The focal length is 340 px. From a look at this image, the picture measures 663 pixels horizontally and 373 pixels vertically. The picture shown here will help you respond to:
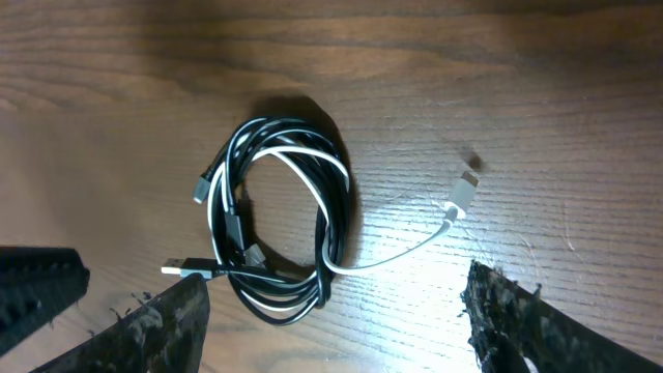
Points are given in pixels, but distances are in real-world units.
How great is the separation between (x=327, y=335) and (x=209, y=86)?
0.621ft

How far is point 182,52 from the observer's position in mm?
230

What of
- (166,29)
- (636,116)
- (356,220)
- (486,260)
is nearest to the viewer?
(636,116)

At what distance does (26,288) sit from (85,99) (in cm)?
22.5

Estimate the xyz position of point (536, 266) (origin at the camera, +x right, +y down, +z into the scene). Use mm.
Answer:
(102, 40, 164)

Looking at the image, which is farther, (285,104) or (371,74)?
(285,104)

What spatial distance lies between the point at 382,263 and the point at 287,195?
0.244 ft

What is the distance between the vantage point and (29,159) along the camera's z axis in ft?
1.182

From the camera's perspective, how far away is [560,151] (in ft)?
0.486

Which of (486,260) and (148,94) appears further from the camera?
(148,94)

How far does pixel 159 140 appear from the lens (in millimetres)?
262

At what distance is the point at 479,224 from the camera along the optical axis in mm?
171

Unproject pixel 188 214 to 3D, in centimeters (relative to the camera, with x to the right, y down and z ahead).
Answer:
(-11.2, 2.4, 26.8)

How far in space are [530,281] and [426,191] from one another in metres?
0.068

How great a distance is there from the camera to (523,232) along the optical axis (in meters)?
0.163

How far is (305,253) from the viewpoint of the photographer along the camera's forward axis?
8.87 inches

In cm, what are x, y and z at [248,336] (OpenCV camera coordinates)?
(-6.5, 12.3, 27.2)

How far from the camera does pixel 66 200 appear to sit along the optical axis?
347 mm

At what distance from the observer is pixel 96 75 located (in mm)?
276

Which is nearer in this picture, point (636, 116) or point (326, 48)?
point (636, 116)

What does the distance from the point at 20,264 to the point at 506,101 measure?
0.212 m

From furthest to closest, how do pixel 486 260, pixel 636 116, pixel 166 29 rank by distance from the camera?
pixel 166 29 > pixel 486 260 > pixel 636 116

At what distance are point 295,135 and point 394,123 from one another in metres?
0.055
